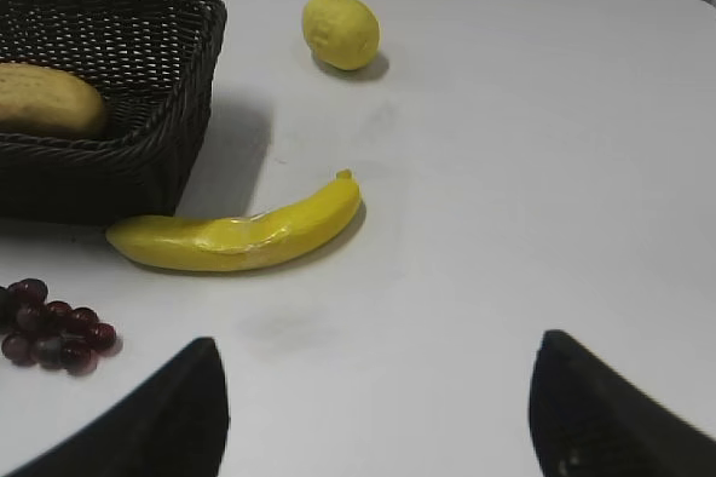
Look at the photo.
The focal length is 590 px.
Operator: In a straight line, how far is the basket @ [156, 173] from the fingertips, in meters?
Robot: Approx. 0.310m.
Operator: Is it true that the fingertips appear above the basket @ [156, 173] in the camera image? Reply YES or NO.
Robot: NO.
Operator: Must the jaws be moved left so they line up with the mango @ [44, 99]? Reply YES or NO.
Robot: YES.
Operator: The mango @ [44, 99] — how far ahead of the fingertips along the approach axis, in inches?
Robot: Approx. 13.1in.
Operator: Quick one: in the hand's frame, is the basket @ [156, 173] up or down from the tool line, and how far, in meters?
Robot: Down by 0.035m.
